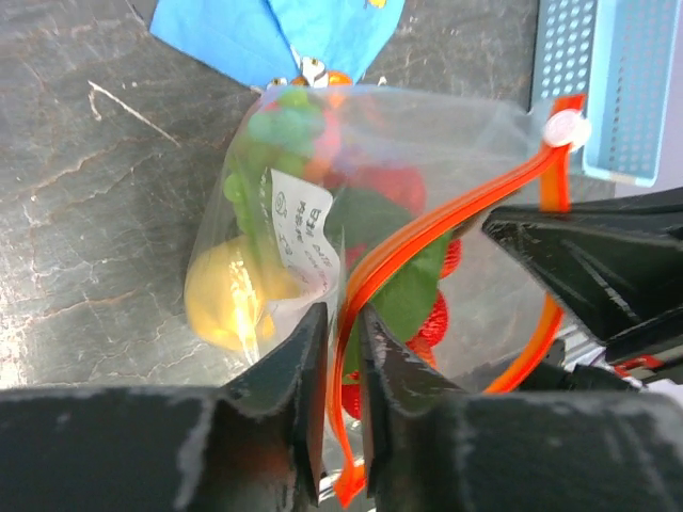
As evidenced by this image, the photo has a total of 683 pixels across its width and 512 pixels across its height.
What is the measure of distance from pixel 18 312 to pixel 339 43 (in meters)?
0.33

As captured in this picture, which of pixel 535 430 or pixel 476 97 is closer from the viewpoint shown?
pixel 535 430

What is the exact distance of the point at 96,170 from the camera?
289mm

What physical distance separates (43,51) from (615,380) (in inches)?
24.64

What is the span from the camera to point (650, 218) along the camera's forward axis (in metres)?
0.17

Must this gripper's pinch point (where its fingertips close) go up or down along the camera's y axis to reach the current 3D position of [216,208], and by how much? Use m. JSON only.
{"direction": "up", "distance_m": 0.057}

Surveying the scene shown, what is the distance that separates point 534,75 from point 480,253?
244mm

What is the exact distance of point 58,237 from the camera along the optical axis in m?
0.28

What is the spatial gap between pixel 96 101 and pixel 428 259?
0.26m

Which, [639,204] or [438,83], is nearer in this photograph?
[639,204]

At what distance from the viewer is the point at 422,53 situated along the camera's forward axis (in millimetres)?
438

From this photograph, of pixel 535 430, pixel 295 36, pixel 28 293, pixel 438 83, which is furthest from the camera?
pixel 438 83

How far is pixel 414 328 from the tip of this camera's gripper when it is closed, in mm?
34

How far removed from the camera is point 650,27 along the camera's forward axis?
0.60 metres

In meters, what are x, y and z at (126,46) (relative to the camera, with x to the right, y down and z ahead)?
(-0.156, -0.147, 0.290)

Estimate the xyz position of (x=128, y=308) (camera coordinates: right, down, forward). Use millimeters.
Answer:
(-165, 40, 311)

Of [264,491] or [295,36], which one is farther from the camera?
[295,36]

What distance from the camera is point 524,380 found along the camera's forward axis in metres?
0.57

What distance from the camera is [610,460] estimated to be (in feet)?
0.10

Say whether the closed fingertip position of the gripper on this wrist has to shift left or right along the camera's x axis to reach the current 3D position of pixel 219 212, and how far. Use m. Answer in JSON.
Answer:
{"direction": "left", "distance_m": 0.103}

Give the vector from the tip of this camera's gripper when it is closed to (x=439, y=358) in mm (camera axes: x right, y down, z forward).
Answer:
(114, 108, 360)

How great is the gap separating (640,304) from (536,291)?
45.4 centimetres

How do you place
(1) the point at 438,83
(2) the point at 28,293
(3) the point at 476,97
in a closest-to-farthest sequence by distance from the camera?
1. (2) the point at 28,293
2. (1) the point at 438,83
3. (3) the point at 476,97

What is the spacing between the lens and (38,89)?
0.27m

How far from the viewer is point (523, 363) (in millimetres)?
240

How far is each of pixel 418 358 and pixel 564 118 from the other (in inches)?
5.32

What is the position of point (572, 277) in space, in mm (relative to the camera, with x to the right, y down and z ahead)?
(107, 11, 197)
